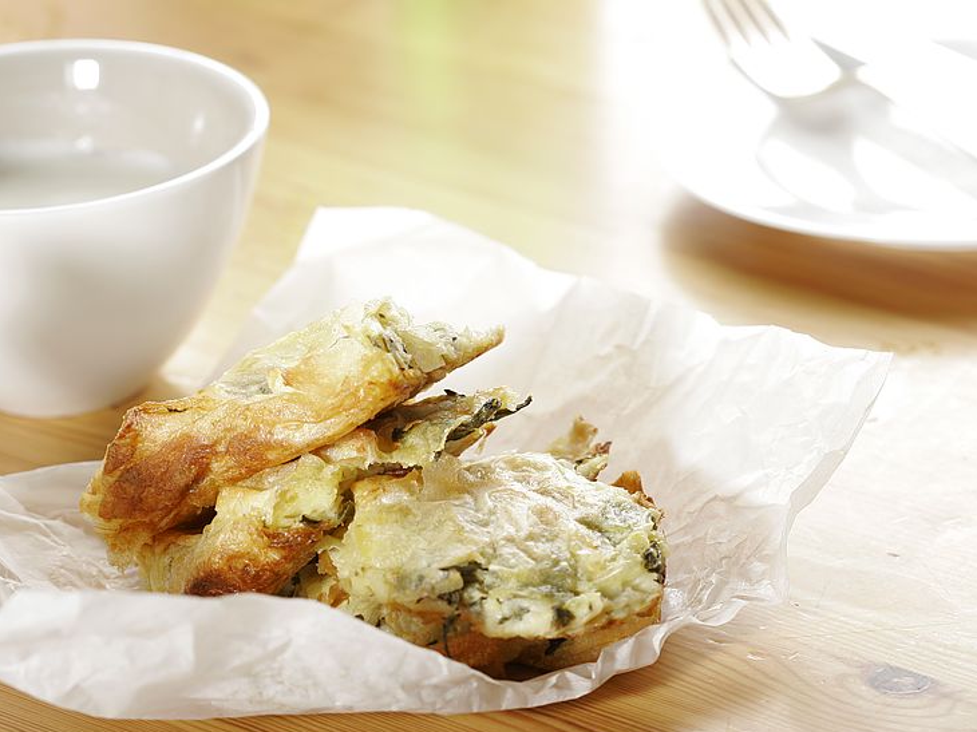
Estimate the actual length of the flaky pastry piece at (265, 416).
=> 105 mm
